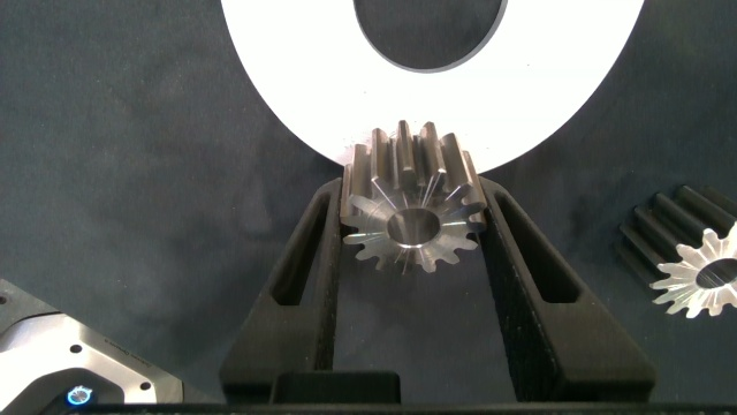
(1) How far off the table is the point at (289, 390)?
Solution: It's 11.0 centimetres up.
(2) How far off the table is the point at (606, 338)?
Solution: Its height is 9.7 centimetres.
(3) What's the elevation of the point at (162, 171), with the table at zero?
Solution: Its height is 0.0 centimetres.
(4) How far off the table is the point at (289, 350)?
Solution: Its height is 10.1 centimetres.
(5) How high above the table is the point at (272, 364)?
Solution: Its height is 10.4 centimetres.
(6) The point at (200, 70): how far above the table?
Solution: Its height is 0.0 centimetres.
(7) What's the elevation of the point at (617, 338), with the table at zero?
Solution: It's 9.7 centimetres up.
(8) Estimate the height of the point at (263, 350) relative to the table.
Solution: Its height is 10.1 centimetres.
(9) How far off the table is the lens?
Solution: It's 14.5 centimetres up.
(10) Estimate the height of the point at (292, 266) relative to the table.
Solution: Its height is 7.7 centimetres.
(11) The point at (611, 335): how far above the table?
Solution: Its height is 9.7 centimetres.
